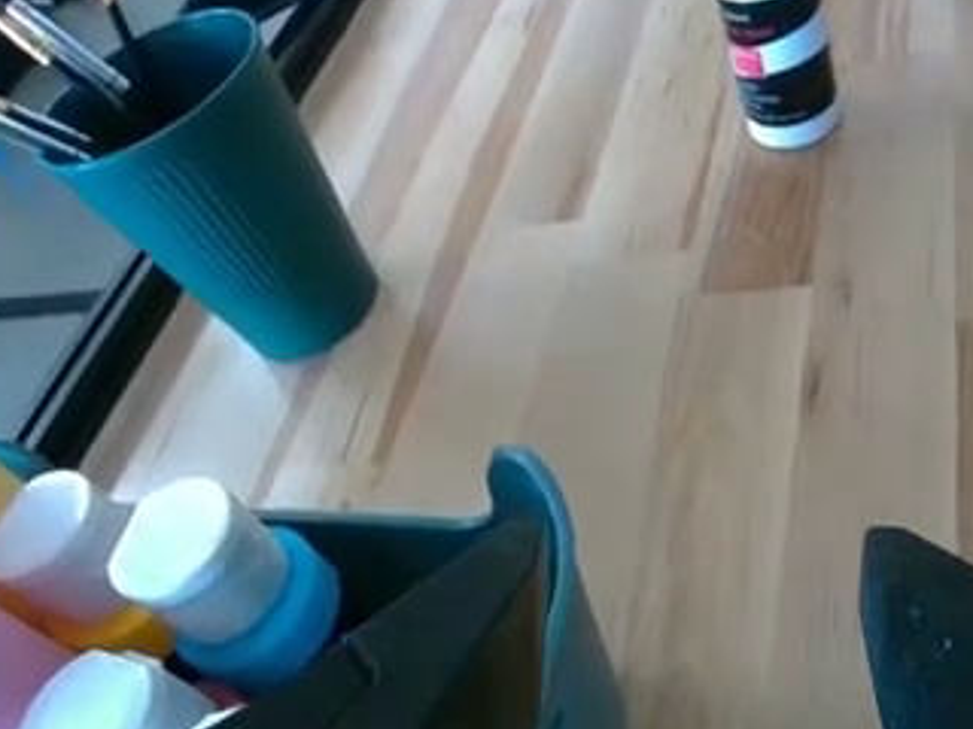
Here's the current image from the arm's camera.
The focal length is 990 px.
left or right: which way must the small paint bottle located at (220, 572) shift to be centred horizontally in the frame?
right
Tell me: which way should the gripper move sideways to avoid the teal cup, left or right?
right
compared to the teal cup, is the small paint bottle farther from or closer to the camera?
closer
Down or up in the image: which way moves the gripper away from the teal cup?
down
